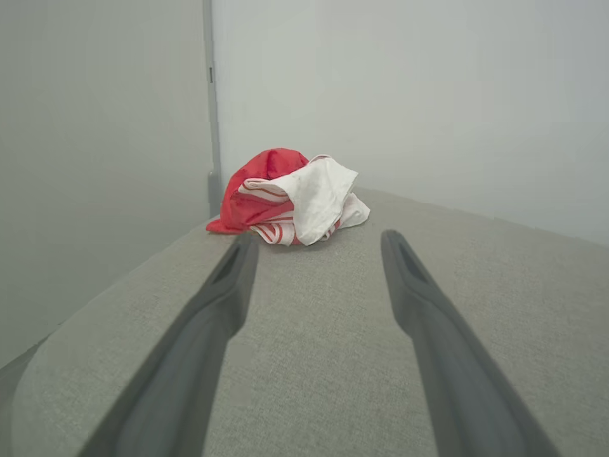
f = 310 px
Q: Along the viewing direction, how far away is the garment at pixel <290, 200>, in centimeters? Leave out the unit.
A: 34.1
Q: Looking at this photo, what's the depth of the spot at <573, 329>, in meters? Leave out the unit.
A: 0.264
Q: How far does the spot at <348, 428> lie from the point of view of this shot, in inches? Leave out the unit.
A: 8.3
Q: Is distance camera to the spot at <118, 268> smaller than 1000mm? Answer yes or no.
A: yes
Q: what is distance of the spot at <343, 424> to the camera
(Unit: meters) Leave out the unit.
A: 0.213
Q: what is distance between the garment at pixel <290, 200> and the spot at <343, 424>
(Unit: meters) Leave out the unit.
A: 0.213
